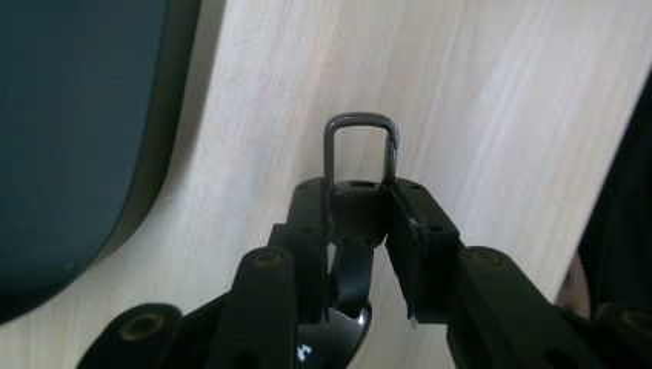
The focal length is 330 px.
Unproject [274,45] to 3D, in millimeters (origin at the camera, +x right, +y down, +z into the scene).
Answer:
(-19, -52, 123)

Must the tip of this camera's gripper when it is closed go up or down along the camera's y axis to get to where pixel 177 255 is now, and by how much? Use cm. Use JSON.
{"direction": "down", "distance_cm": 2.1}

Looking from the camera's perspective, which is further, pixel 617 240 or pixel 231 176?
pixel 617 240

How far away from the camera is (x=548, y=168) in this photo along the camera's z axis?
14.3 centimetres

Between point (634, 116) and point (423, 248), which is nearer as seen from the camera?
point (423, 248)

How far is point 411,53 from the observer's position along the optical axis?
0.13 metres

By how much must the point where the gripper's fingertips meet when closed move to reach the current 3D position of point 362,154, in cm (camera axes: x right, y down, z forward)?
(0.5, -2.0, 2.0)

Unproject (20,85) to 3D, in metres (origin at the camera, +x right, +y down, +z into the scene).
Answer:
(-0.107, -0.035, 0.116)

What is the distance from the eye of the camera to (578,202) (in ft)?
0.48

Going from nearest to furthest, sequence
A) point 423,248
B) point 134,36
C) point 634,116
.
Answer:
1. point 423,248
2. point 134,36
3. point 634,116

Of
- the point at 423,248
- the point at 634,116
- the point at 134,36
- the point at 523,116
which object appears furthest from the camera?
the point at 634,116

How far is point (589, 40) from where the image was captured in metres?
0.14

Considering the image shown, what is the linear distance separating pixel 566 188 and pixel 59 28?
20.8 cm

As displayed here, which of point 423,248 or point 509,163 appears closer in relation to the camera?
point 423,248

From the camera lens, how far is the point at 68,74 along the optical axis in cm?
11.7

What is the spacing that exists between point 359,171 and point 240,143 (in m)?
0.05

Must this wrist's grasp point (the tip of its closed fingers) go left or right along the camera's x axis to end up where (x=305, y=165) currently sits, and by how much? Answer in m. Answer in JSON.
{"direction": "left", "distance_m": 0.018}

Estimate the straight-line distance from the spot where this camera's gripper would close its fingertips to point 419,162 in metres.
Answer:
0.04

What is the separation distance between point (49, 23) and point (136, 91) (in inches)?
1.33

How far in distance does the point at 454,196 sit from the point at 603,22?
0.301 ft

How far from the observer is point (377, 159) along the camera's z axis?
0.443 feet

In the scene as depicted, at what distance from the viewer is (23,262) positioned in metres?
0.13

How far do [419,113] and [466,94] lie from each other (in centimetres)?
2.1

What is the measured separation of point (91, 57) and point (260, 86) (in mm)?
60

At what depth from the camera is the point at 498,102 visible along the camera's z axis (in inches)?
5.35

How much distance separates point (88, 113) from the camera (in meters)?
0.12

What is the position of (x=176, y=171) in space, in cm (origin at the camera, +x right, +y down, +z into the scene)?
(-5.8, -0.5, 12.8)
